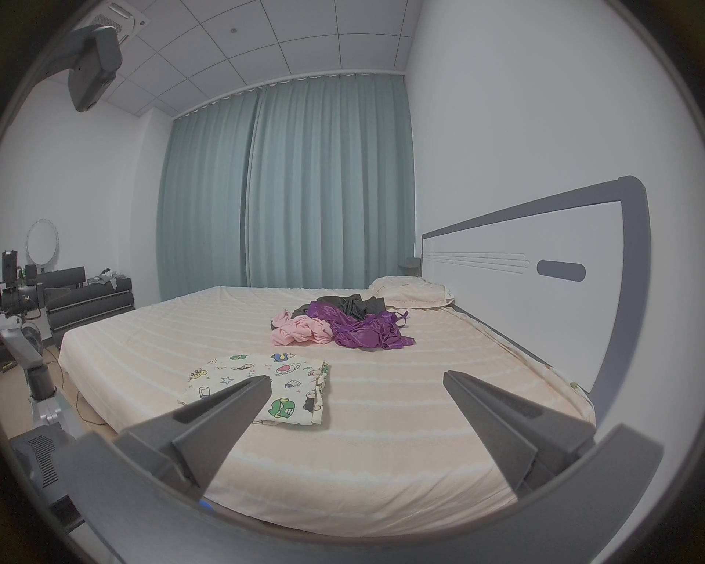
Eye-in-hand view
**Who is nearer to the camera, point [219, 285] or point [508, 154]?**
Point [508, 154].

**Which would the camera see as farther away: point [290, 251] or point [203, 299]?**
Point [290, 251].

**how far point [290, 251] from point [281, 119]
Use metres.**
1.53 metres.

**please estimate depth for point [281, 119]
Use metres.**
1.64 metres.

